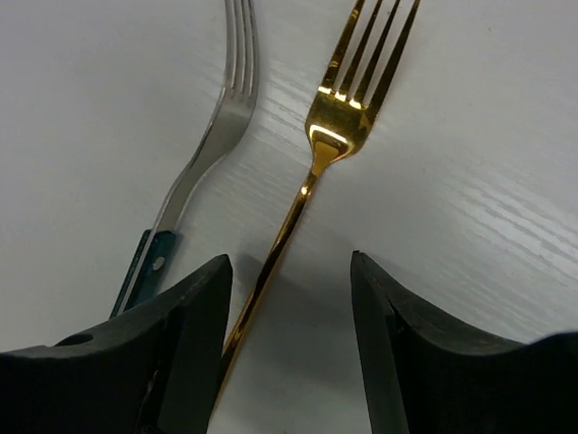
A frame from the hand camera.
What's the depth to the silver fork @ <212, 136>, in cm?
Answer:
14.4 centimetres.
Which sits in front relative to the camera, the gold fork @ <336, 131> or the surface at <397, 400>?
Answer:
The surface at <397, 400>.
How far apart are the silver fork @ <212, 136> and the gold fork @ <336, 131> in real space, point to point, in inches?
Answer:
1.7 inches.
